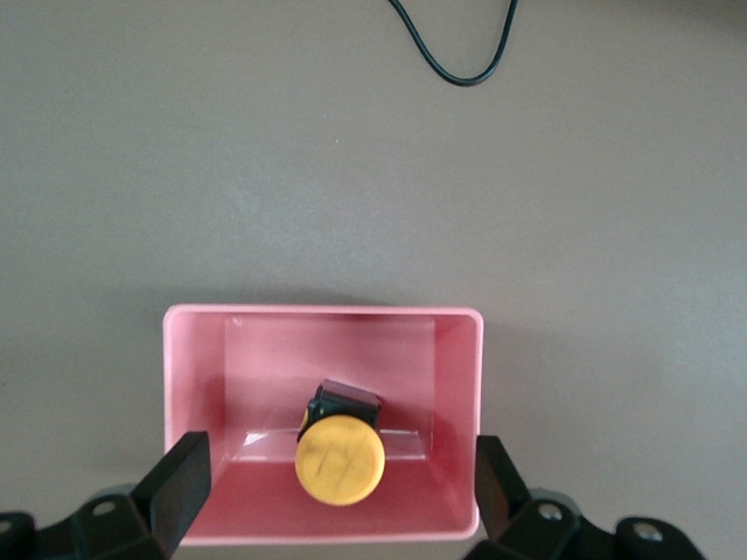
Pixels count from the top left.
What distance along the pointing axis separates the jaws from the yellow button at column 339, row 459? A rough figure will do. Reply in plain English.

The axial distance from the jaws to the yellow button at column 339, row 459 is 3 cm.

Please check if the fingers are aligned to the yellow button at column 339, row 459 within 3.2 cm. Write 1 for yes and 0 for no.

1

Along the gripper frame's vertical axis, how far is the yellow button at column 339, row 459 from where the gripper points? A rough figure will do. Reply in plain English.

The up/down offset of the yellow button at column 339, row 459 from the tool axis, in the tool frame, is 2 cm down.

